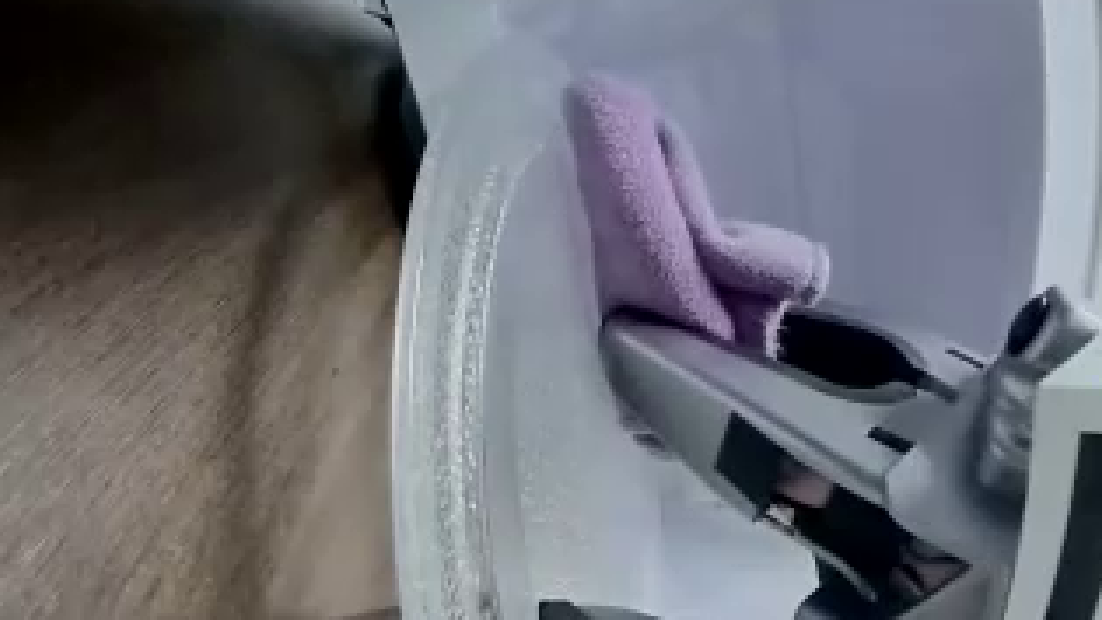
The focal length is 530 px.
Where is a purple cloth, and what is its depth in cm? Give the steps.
Position in the image: (673, 260)
Edge pixels: (574, 157), (774, 332)
Size in pixels = sqrt((774 - 574)^2 + (332 - 157)^2) = 266 px
Real size: about 7.9 cm
Depth = focal length * real size / size in pixels = 530 * 7.9 / 266 = 15.7 cm
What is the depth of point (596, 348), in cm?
16.6
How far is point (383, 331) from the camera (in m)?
0.15
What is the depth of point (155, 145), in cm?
7.9
